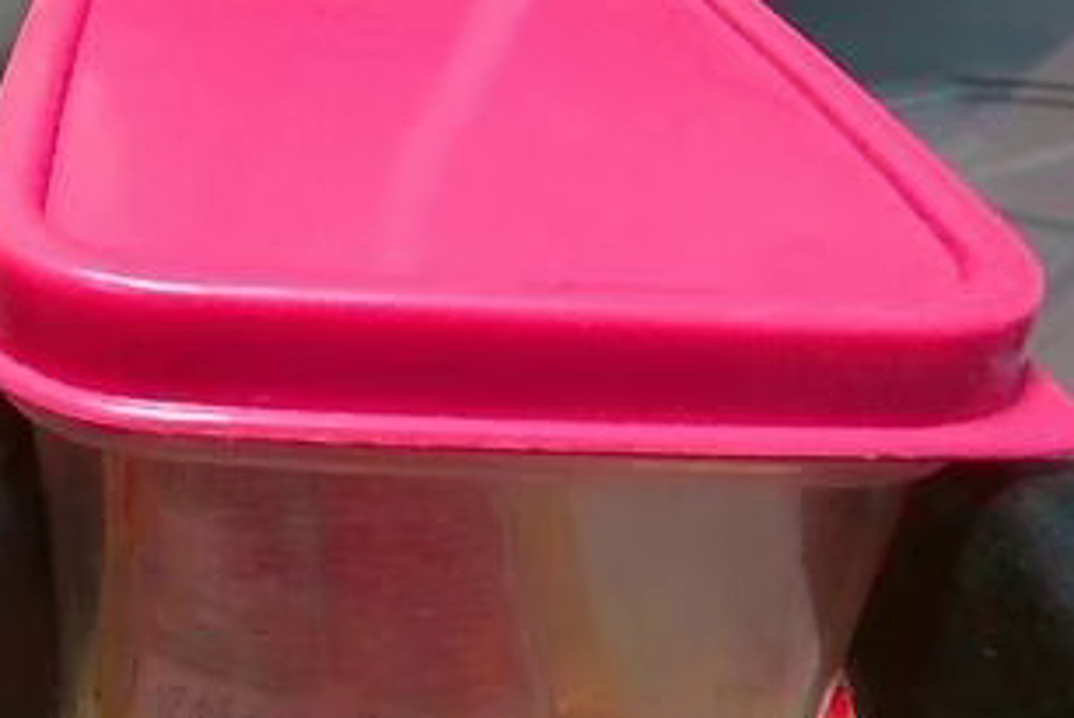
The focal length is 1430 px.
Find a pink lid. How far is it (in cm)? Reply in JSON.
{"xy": [610, 222], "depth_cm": 8.4}
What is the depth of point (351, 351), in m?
0.072
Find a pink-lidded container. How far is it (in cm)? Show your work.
Location: (484, 330)
Opposite edges: (47, 460), (1005, 460)
Span in pixels = 1005 - 47 = 958 px
Actual span: about 5.3 cm
Distance from the camera = focal length * actual span / span in pixels = 1430 * 5.3 / 958 = 7.9 cm
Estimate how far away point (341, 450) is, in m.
0.073
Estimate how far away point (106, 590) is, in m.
0.086
